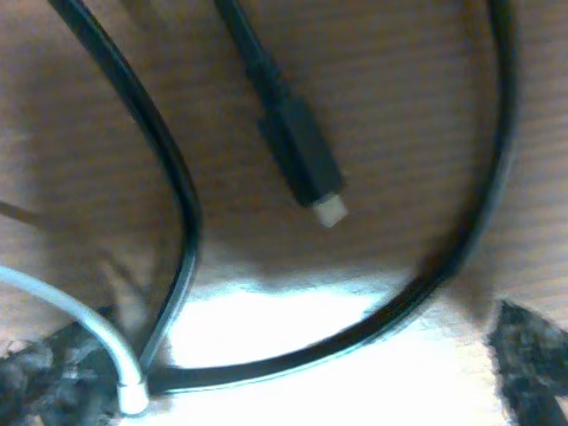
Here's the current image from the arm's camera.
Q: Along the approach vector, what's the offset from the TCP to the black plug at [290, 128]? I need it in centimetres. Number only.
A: 0.8
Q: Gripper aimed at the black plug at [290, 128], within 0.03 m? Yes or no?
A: no
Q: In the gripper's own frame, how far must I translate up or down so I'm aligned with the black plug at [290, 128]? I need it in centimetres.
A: up 5.4
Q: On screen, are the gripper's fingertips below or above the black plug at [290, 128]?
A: below
